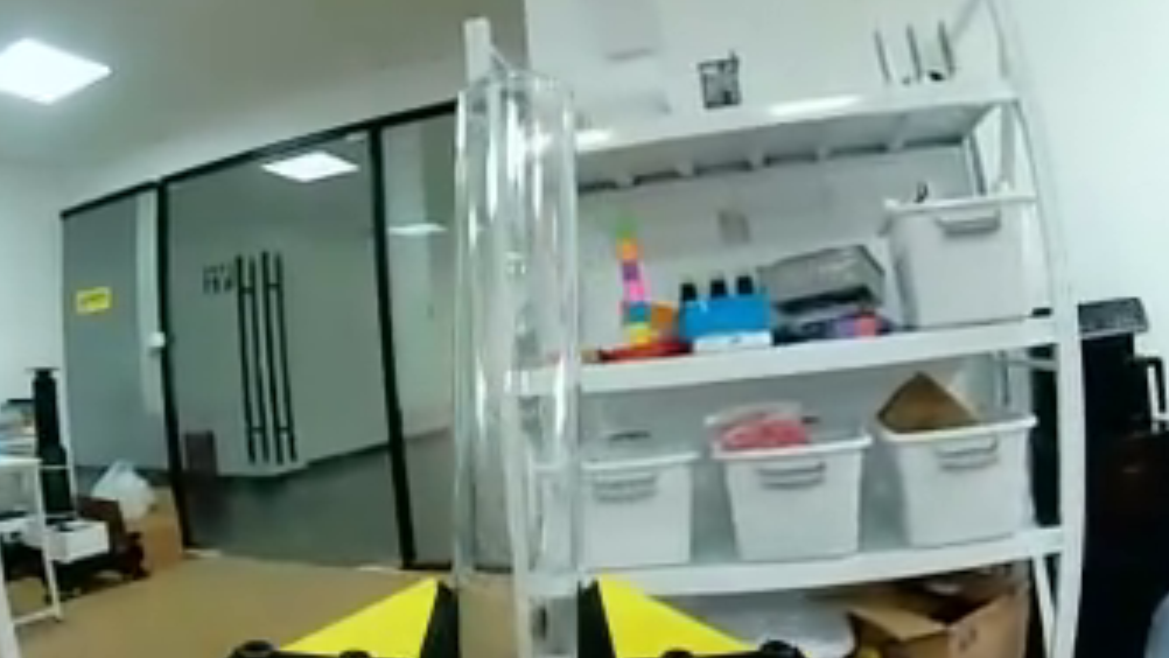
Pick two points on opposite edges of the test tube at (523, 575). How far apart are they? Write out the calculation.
True size ≈ 1.6 cm
Edge pixels: (456, 575), (579, 575)
Size in the image = 579 - 456 = 123 px
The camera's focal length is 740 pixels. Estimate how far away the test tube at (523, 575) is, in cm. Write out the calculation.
Distance = focal length · true size / size in the image = 740 · 1.6 / 123 = 9.6 cm
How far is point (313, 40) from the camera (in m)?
3.392
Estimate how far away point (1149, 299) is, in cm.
149.8
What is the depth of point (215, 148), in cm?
398.0
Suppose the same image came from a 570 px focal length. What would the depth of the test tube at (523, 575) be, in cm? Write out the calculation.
Distance = focal length · true size / size in the image = 570 · 1.6 / 123 = 7.4 cm
